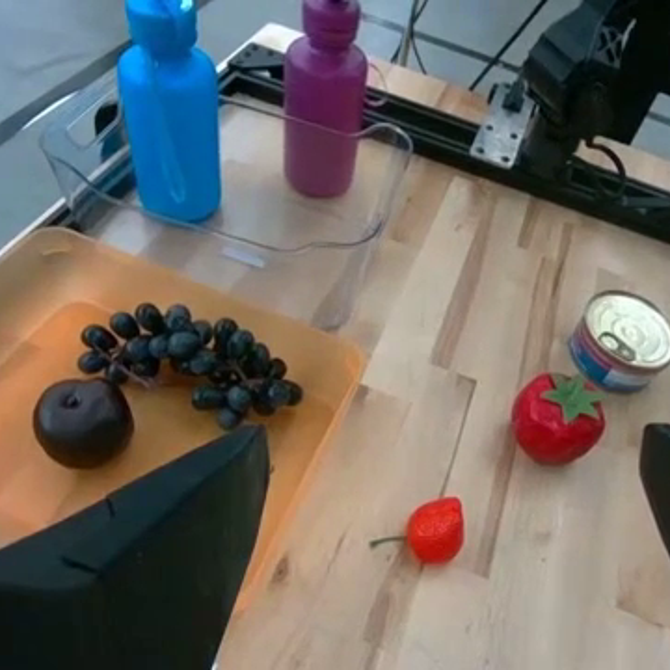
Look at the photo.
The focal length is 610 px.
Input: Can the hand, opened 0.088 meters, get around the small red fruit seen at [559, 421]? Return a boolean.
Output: true
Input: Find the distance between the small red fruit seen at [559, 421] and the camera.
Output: 0.419 meters, roughly.
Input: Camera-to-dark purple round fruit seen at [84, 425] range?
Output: Looks like 0.358 meters.
